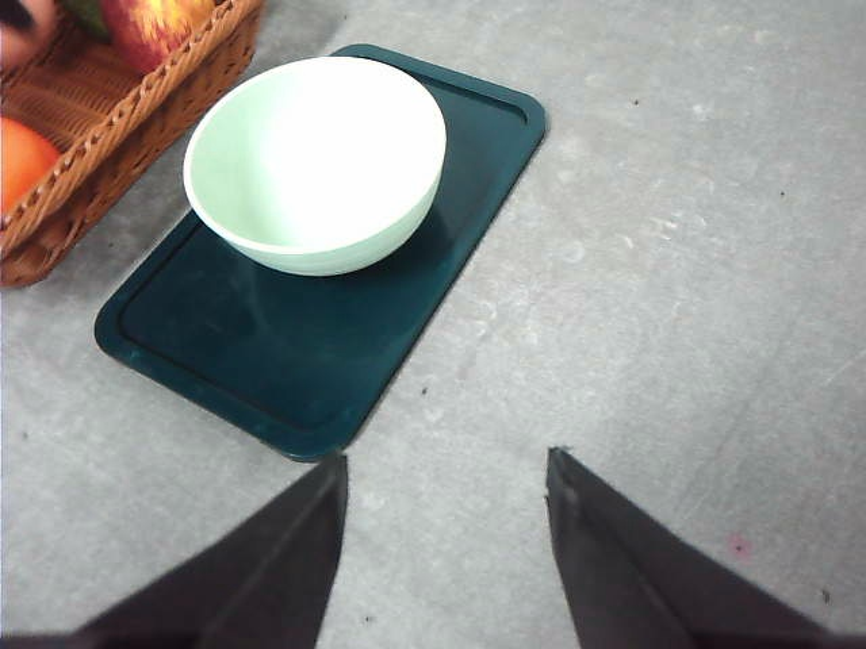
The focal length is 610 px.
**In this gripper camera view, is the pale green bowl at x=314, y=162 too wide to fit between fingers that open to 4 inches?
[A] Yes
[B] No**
A

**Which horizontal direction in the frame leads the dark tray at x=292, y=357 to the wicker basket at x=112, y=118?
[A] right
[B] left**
B

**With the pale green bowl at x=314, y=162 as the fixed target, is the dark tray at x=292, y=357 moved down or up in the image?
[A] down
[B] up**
B

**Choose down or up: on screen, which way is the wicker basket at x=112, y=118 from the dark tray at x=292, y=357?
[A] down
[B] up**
B

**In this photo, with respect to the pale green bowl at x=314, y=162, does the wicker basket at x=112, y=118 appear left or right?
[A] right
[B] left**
B

